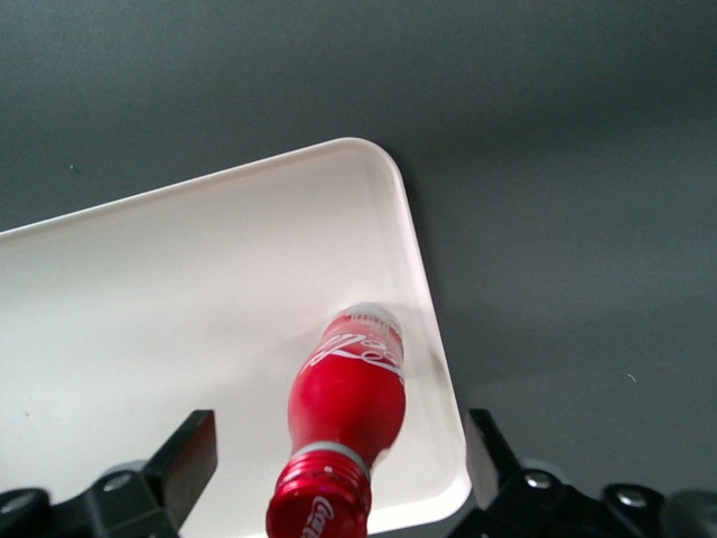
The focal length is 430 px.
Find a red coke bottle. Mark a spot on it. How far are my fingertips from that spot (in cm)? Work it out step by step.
Where the fingertips would meet: pixel (336, 418), depth ≈ 15.5 cm
Red coke bottle: pixel (345, 433), depth ≈ 14.2 cm
Ahead = object depth − fingertip depth = 14.2 − 15.5 = -1.3 cm
Right of the fingertips ≈ 0.4 cm
Down from the fingertips ≈ 0.1 cm
Straight-line distance = √(ahead² + right² + down²) = √((-1.3)² + 0.4² + 0.1²) = 1.4 cm
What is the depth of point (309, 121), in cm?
27.5
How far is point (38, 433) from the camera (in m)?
0.303
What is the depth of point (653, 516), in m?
0.082
